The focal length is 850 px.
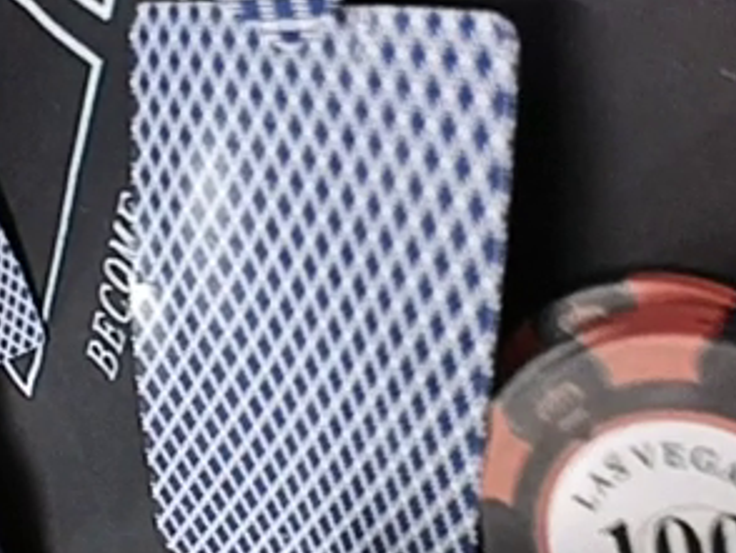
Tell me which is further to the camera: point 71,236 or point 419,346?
point 71,236

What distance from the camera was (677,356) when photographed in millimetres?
61

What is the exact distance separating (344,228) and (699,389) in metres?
0.039

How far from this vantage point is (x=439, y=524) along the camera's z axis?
86 mm

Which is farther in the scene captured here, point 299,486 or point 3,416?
point 3,416

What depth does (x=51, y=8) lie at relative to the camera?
11.8 centimetres

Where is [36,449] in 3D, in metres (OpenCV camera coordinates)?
(-0.065, 0.035, 0.159)

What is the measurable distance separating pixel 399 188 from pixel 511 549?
35mm

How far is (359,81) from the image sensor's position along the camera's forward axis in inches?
3.14

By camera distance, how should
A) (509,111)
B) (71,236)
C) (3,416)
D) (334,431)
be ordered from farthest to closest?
1. (3,416)
2. (71,236)
3. (334,431)
4. (509,111)

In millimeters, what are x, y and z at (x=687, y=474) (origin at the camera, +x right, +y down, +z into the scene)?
(25, 16, 63)

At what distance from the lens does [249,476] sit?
109mm

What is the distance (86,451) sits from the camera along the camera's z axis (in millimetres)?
146

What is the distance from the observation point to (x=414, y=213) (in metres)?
0.079

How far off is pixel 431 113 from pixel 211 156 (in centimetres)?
3.2

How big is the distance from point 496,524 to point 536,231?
0.090ft

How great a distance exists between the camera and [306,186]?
0.288 ft

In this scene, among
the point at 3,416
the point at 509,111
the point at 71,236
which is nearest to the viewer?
the point at 509,111

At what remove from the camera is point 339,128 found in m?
0.083

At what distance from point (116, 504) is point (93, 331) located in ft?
0.111

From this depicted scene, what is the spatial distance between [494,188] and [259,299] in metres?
0.036

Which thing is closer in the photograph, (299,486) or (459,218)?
(459,218)

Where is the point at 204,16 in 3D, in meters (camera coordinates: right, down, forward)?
(-0.018, -0.029, 0.091)
